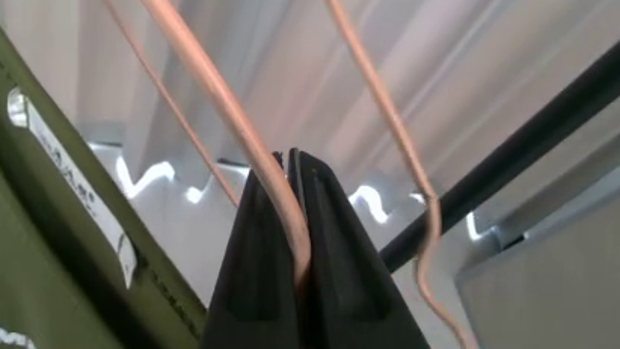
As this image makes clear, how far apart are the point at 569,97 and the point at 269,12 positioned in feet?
2.515

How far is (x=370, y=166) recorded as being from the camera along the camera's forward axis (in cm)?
146.9

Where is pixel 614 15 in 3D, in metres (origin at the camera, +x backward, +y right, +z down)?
(-1.107, 0.629, -0.330)

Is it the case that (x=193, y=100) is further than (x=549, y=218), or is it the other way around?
(x=549, y=218)

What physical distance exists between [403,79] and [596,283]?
689 mm

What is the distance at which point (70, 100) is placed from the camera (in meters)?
1.130

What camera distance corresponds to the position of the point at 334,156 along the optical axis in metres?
1.417

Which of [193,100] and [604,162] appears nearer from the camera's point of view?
[193,100]

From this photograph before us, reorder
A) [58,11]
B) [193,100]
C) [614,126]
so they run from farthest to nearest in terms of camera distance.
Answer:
[614,126], [193,100], [58,11]

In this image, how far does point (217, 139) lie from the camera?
1234mm

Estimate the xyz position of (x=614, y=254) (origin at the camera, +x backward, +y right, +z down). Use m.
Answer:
(-1.262, 0.722, 0.192)

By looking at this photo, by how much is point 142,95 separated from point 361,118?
0.554 metres

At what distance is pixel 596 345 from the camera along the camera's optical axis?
1.254 metres

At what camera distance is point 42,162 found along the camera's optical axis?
5.60 inches

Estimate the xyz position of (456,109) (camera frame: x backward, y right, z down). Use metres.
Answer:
(-1.289, 0.362, -0.163)

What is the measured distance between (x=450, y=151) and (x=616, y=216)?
16.40 inches

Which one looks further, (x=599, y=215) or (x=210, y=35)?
(x=599, y=215)

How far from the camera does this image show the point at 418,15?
1.052 meters

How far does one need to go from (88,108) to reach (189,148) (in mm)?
274

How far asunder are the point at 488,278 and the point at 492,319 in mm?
117

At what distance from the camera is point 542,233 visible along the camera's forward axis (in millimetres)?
1416

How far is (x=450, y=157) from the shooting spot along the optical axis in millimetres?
1473

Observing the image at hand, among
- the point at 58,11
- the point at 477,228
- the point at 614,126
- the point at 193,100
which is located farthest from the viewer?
the point at 477,228
